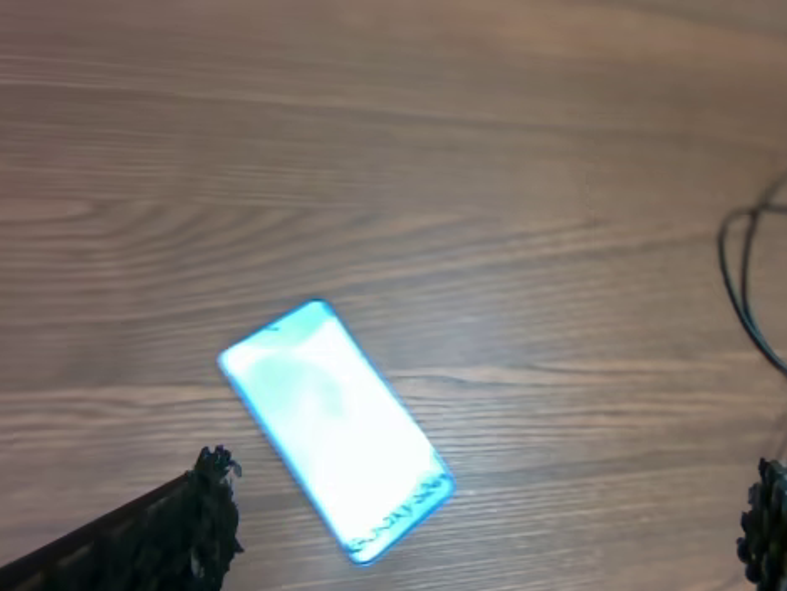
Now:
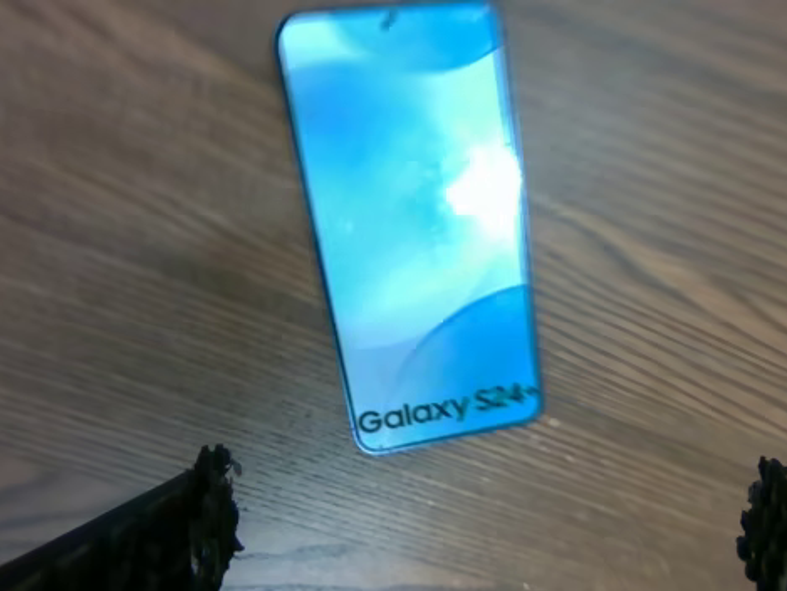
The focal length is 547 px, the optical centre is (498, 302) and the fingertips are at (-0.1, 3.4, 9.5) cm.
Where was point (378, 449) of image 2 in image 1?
[369, 560]
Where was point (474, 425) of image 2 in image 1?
[418, 515]
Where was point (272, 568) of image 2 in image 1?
out of view
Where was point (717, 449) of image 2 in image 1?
[577, 458]
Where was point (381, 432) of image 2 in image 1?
[367, 547]
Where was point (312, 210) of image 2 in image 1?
[271, 439]
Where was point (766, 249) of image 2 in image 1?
[529, 336]
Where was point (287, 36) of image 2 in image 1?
[225, 360]
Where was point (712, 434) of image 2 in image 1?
[568, 451]
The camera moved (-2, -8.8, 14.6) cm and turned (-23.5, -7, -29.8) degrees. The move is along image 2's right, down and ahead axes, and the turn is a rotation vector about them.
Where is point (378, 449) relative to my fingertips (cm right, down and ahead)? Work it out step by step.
Same point in image 1: (369, 560)
Lens distortion: small
With the camera's turn undone = (369, 560) rotated by (23.5, 7, 29.8) degrees = (398, 254)
Parallax in y = 254 - 449 = -195 px
Pixels from centre = 254 - 302 = -48 px
Depth = (focal length · move down - pixels from centre · move ahead) / parallax = (547 · (-8.8) - (-48) · 14.6) / (-195) = (-4813.6 - (-700.8)) / (-195) = -4112.8 / (-195) = 21.1 cm
Right of the camera = (x - centre x) · depth / focal length = (378 - 498) · 21.1 / 547 = -4.6 cm
Down from the camera = (y - centre y) · depth / focal length = (449 - 302) · 21.1 / 547 = 5.7 cm
Offset = (right, down, depth) - fingertips = (-4.6, 5.7, 21.1) - (-0.1, 3.4, 9.5) = (-4.5, 2.3, 11.6) cm
Between the fingers? no
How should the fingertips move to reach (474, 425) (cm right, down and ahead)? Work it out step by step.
Same point in image 1: (418, 515)
Lens distortion: small
With the camera's turn undone = (418, 515) rotated by (23.5, 7, 29.8) degrees = (453, 243)
Parallax in y = 243 - 425 = -182 px
Pixels from centre = 243 - 302 = -59 px
Depth = (focal length · move down - pixels from centre · move ahead) / parallax = (547 · (-8.8) - (-59) · 14.6) / (-182) = (-4813.6 - (-861.4)) / (-182) = -3952.2 / (-182) = 21.7 cm
Right of the camera = (x - centre x) · depth / focal length = (474 - 498) · 21.7 / 547 = -1.0 cm
Down from the camera = (y - centre y) · depth / focal length = (425 - 302) · 21.7 / 547 = 4.9 cm
Offset = (right, down, depth) - fingertips = (-1.0, 4.9, 21.7) - (-0.1, 3.4, 9.5) = (-0.9, 1.5, 12.2) cm
Between the fingers? no
